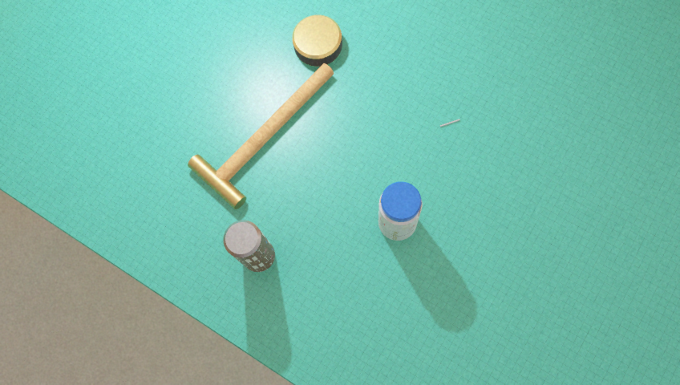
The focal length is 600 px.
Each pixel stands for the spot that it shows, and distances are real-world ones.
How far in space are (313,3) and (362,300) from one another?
53.6 centimetres

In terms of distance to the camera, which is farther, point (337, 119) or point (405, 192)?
point (337, 119)

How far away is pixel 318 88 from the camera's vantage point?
1020 millimetres

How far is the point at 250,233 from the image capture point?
2.721 ft

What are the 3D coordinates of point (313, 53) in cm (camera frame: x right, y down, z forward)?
(-4.5, -23.5, 101.5)

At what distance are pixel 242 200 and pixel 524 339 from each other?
485 mm

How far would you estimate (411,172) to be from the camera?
98.4cm

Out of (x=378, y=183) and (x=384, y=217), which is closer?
(x=384, y=217)

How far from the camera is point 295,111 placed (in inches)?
39.68

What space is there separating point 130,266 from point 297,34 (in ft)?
1.55

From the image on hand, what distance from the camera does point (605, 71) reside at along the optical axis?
1.02m

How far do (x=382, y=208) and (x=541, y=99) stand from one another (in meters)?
0.37

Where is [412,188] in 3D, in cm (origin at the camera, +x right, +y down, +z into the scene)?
(10.1, -0.6, 84.0)

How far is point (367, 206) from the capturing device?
971mm

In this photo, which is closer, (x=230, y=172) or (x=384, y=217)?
(x=384, y=217)

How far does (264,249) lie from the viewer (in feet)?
2.82

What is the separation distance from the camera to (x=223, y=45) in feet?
3.50

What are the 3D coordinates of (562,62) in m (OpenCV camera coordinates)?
(0.379, -0.221, 1.026)

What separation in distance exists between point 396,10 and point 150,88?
0.46m

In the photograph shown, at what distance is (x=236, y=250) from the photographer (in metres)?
0.82

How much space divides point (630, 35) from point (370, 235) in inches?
22.35
